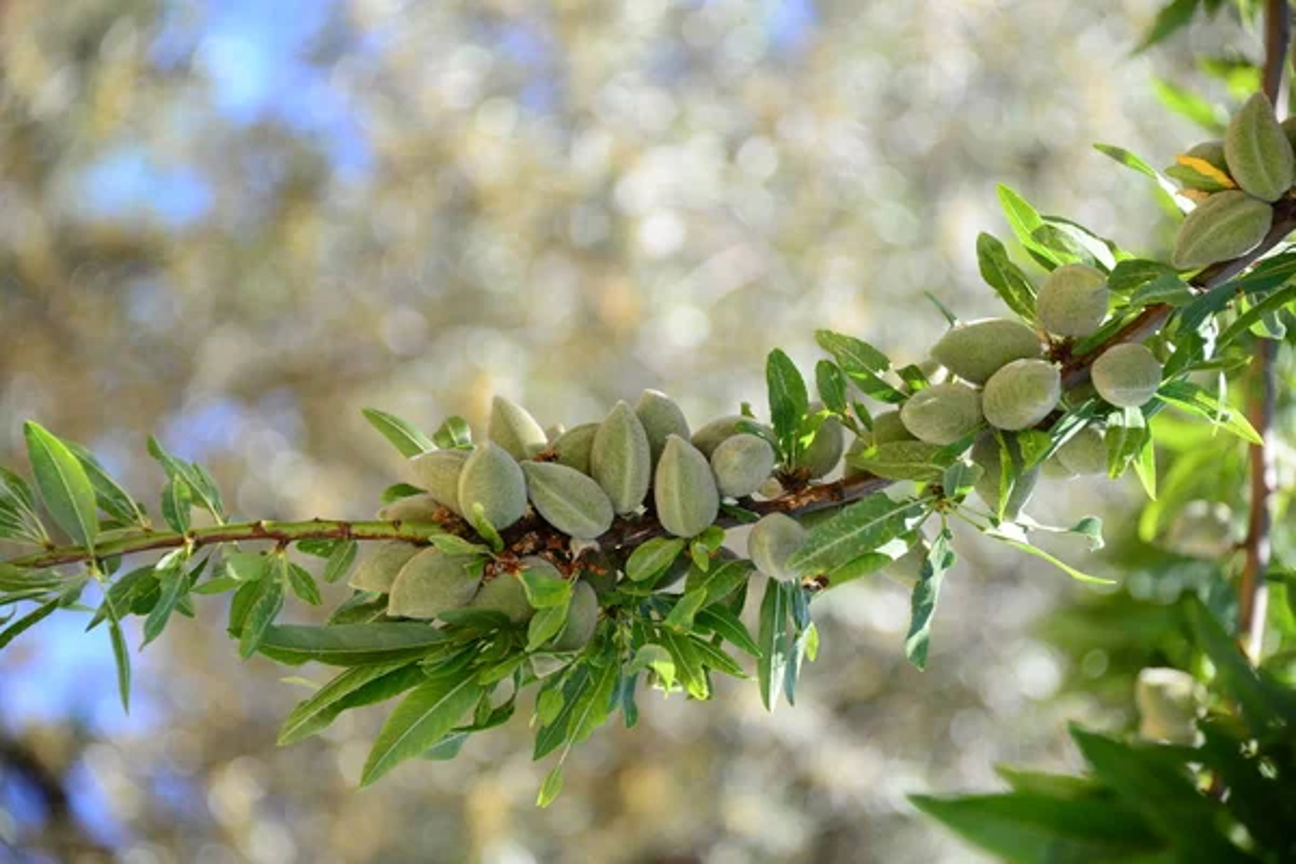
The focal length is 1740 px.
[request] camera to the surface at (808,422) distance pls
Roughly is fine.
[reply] 23 in
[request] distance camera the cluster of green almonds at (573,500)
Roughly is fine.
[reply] 21 in
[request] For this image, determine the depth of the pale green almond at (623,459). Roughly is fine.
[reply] 22 in
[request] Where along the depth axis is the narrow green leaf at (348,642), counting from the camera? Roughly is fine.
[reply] 21 in
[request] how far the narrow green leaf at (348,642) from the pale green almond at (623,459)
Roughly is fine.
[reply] 4 in
